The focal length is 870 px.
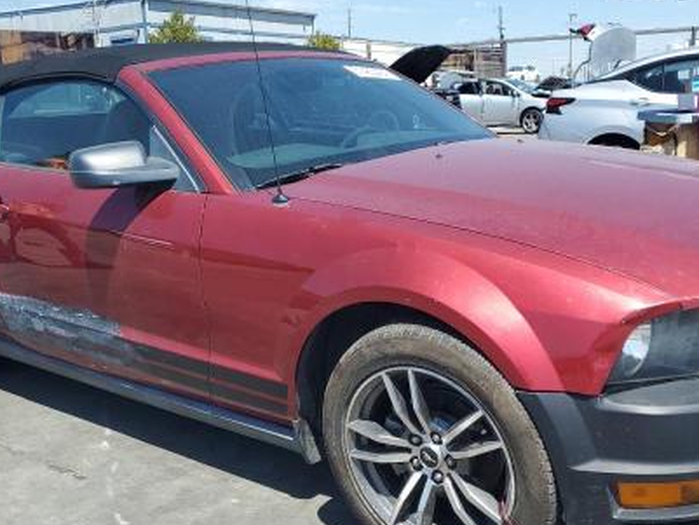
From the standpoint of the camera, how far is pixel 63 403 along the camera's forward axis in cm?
402

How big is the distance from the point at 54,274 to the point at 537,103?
19.5 meters

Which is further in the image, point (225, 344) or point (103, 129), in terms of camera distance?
point (103, 129)

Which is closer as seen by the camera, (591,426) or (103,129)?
(591,426)

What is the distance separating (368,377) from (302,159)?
35.8 inches

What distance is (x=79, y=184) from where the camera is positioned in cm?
279

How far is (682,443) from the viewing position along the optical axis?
79.1 inches

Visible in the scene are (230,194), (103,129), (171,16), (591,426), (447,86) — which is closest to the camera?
(591,426)

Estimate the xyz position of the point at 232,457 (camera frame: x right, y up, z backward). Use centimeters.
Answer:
(-46, -76, -338)

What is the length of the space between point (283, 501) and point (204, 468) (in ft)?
1.38

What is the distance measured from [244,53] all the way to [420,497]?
6.38ft

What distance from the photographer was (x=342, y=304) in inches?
97.1

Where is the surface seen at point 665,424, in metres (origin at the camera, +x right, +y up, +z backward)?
(0.74, -0.38, -2.00)

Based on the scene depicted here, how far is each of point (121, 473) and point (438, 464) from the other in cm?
141

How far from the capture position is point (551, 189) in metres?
2.67

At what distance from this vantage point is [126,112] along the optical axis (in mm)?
3248

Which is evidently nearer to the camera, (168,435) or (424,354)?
(424,354)

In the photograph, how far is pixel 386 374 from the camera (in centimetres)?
244

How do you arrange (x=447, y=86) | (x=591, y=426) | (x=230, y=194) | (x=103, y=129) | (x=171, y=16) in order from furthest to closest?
(x=171, y=16) > (x=447, y=86) > (x=103, y=129) > (x=230, y=194) > (x=591, y=426)

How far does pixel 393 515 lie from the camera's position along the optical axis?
8.38ft

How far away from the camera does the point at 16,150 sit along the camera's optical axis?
12.3ft

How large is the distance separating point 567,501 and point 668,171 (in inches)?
52.3

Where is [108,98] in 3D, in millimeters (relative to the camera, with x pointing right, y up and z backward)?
(-907, 617, -3334)
